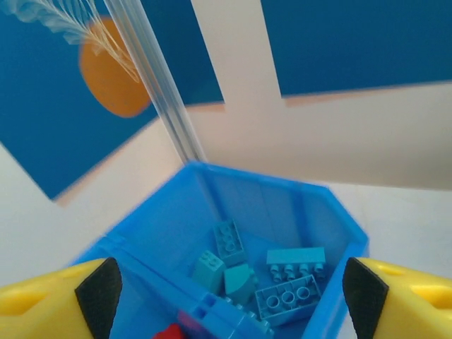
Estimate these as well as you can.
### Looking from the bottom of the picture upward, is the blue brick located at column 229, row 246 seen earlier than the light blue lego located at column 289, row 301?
no

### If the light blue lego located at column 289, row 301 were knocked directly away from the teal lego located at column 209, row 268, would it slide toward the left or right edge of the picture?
right

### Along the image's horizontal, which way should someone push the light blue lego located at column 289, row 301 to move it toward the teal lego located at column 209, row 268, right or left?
left

